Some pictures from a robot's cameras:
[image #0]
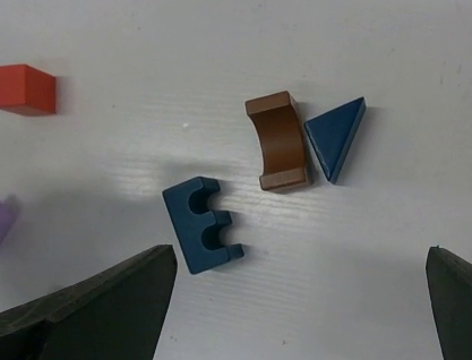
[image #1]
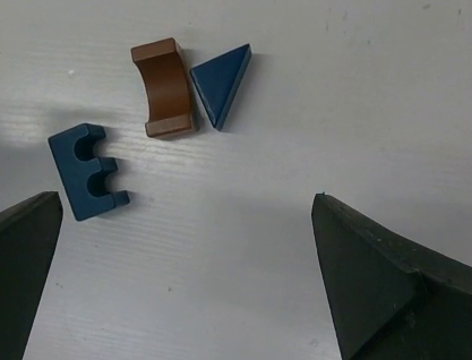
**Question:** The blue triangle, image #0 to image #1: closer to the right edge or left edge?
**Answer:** Left edge.

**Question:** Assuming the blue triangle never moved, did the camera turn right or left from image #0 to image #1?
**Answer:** Right.

